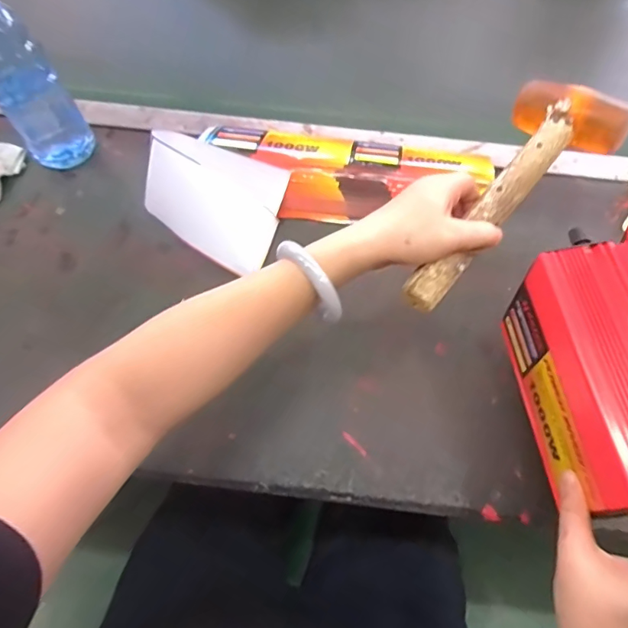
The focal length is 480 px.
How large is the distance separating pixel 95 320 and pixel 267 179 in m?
0.285

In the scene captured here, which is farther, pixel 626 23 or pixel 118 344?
pixel 626 23

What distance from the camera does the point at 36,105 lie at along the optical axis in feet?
1.698

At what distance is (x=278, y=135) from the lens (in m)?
0.577

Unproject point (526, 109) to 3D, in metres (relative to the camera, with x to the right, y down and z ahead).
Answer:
(0.218, -0.209, 0.452)

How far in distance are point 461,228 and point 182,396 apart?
0.771 feet

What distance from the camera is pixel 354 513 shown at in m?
0.578

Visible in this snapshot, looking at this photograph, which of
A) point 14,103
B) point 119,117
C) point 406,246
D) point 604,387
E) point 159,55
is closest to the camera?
point 604,387

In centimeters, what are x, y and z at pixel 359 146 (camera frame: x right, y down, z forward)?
(5.6, -20.4, 55.6)

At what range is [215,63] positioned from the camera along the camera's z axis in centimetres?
125.7

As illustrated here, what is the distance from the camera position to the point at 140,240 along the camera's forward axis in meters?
0.532

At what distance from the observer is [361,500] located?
43.0 centimetres

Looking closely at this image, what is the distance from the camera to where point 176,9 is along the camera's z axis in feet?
3.742

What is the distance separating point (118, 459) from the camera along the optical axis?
0.316 m

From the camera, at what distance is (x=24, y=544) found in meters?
0.246

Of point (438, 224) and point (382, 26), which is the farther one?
point (382, 26)

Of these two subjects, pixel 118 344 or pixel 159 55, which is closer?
pixel 118 344

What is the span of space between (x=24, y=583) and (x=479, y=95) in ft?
3.478

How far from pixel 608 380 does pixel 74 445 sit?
0.334 meters

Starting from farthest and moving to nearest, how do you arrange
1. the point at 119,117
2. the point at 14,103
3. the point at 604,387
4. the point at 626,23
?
the point at 626,23 → the point at 119,117 → the point at 14,103 → the point at 604,387

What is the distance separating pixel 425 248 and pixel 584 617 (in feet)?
0.850

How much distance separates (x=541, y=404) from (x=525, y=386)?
3.0cm

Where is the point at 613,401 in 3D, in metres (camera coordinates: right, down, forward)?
(0.192, 0.055, 0.297)
